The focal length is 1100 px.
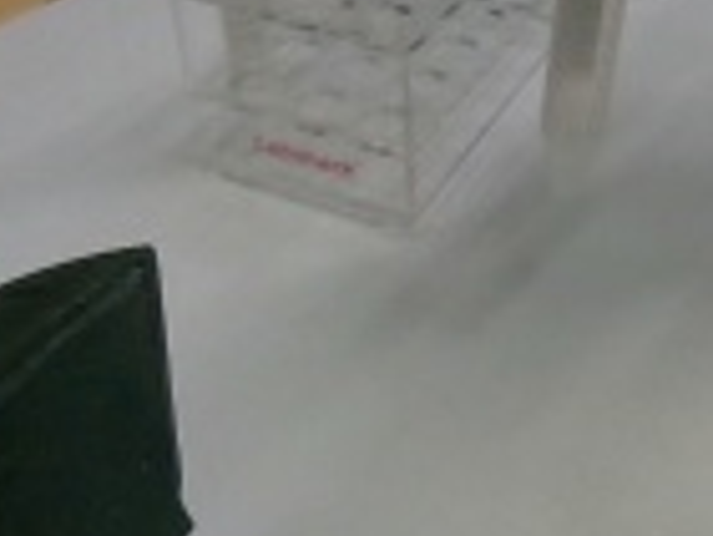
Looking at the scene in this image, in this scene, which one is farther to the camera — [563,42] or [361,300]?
[361,300]

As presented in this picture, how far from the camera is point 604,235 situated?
36.4cm

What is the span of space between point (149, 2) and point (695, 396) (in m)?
0.293

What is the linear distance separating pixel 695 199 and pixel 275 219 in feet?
0.473

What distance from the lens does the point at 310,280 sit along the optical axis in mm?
356

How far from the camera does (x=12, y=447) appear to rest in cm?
7.6

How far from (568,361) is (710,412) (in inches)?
1.75

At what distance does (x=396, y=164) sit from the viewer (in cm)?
35.6

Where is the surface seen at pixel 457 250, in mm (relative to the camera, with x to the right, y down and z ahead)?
(34, -6, 362)

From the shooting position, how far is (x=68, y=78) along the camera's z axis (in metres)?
0.445

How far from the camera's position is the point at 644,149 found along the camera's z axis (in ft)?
1.302

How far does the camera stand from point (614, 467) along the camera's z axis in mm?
292

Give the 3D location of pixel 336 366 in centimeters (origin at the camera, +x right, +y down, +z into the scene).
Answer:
(-0.4, 2.9, 32.8)

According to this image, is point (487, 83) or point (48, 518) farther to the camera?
point (487, 83)

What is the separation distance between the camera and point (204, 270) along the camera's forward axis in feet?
1.184

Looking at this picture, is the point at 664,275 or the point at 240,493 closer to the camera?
the point at 240,493

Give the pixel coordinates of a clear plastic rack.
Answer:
(381, 27)

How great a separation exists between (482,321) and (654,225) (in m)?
0.075
